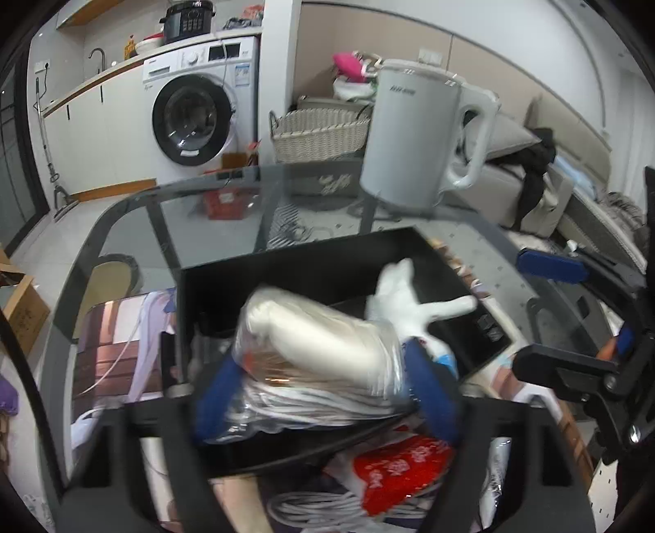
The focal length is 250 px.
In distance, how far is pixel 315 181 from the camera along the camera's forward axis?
42.2 centimetres

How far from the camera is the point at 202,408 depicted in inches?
2.54

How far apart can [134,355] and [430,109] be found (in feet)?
1.43

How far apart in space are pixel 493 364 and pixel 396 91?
13.77 inches

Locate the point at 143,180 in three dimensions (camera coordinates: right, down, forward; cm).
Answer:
(-116.0, -58.6, 120.4)

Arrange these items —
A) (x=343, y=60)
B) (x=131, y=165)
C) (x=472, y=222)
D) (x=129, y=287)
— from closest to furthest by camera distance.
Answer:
(x=129, y=287) → (x=472, y=222) → (x=343, y=60) → (x=131, y=165)

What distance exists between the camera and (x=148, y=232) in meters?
0.30

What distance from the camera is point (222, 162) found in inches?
43.86

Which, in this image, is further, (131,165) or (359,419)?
(131,165)

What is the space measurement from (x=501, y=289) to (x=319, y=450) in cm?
29.2

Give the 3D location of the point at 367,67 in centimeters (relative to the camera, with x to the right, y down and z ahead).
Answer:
(23.3, -116.7, 107.0)

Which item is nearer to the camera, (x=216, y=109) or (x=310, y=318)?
(x=310, y=318)

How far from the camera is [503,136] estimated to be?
0.93 meters

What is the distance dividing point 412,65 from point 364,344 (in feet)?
1.14

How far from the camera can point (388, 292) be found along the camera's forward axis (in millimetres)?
180

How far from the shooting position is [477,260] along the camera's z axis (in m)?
0.30

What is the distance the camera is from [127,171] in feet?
3.76

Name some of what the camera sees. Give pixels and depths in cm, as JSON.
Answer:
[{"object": "rolled white cloth", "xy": [315, 340], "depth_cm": 10.1}, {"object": "red packet", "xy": [401, 472], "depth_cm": 8.2}, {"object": "black box", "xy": [287, 256], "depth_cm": 16.6}, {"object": "white plush toy", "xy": [401, 304], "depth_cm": 16.3}]
